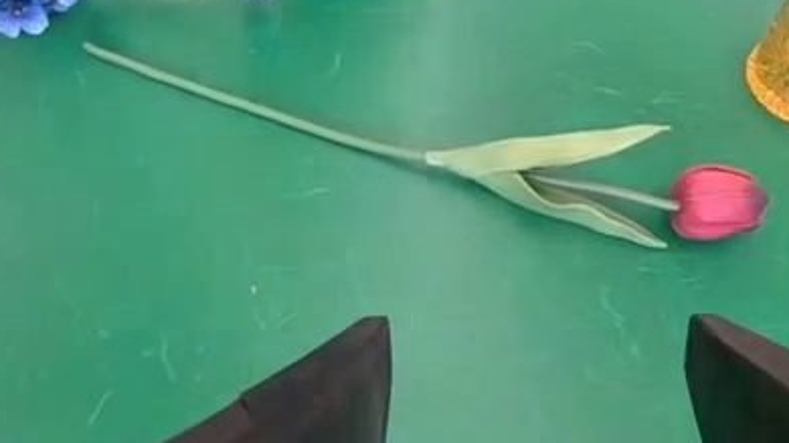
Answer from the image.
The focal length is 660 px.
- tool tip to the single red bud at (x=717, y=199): 21.4 cm
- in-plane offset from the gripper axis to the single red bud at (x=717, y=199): right 10.1 cm / down 3.0 cm
